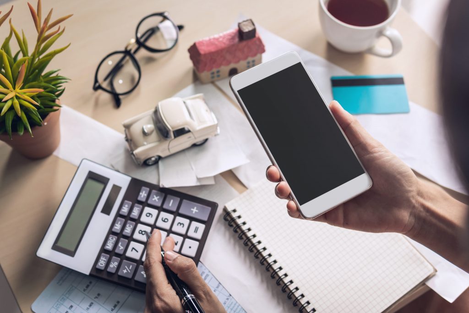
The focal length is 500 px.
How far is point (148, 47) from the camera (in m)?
0.578
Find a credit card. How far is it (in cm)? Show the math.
Location: (371, 93)
Endpoints: (332, 90), (406, 97)
Size in the image = sqrt((406 - 332)^2 + (97 - 90)^2) = 74 px
Real size ≈ 8.5 cm
Distance from the camera = focal length * real size / size in the image = 500 * 8.5 / 74 = 57.4 cm
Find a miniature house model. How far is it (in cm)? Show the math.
Location: (227, 53)
Endpoints: (194, 67), (259, 39)
Size in the image = sqrt((259 - 194)^2 + (67 - 39)^2) = 71 px
Real size ≈ 7.8 cm
Distance from the camera = focal length * real size / size in the image = 500 * 7.8 / 71 = 54.9 cm
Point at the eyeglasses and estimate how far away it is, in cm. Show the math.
Location: (125, 61)
Endpoints: (95, 90), (170, 18)
Size in the image = sqrt((170 - 95)^2 + (90 - 18)^2) = 104 px
Real size ≈ 12.0 cm
Distance from the camera = focal length * real size / size in the image = 500 * 12.0 / 104 = 57.7 cm
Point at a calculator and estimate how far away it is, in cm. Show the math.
Location: (121, 223)
Endpoints: (46, 232), (214, 215)
Size in the image = sqrt((214 - 46)^2 + (232 - 215)^2) = 169 px
Real size ≈ 17.1 cm
Distance from the camera = focal length * real size / size in the image = 500 * 17.1 / 169 = 50.6 cm
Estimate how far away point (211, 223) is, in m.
0.513
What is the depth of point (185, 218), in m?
0.514
